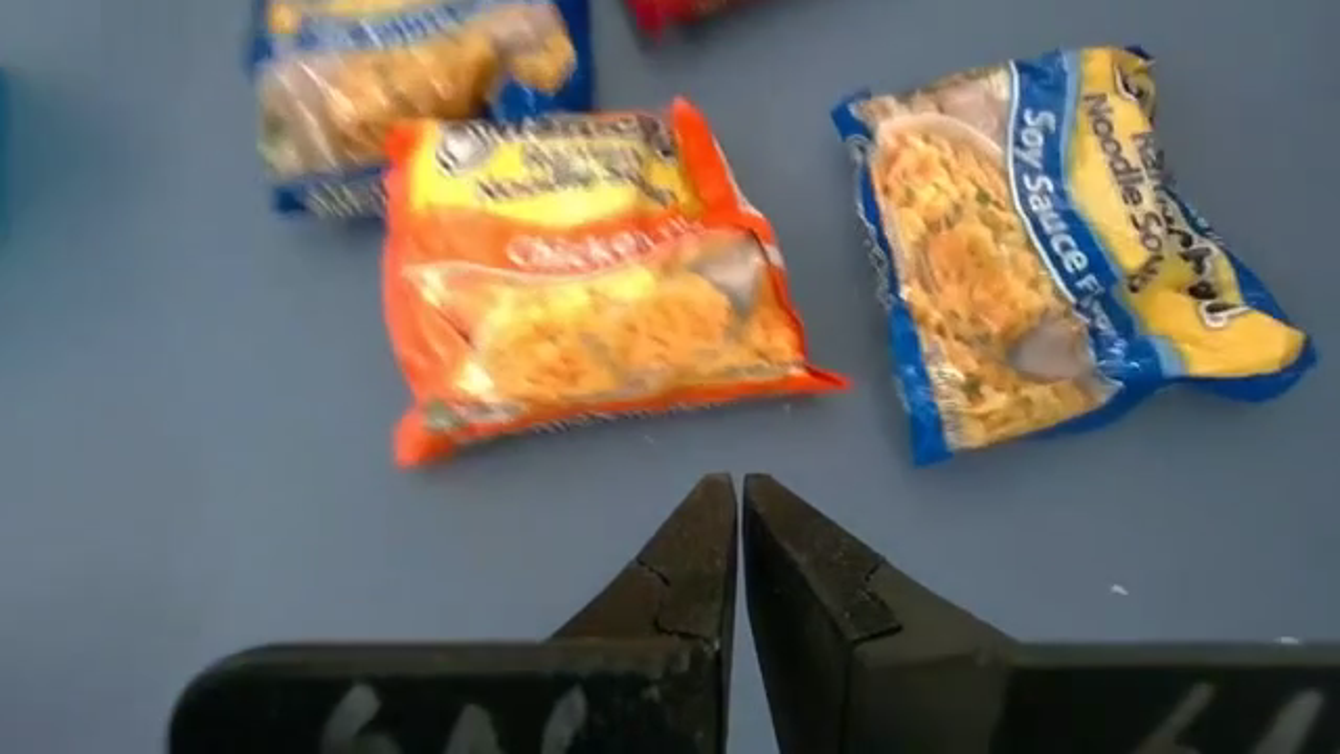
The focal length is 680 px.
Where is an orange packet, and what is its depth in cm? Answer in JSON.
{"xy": [597, 273], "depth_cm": 20.1}
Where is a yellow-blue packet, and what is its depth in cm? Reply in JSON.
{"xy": [1068, 250], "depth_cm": 19.5}
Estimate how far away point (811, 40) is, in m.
0.268
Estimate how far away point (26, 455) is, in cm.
24.8
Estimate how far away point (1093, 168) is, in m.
0.201
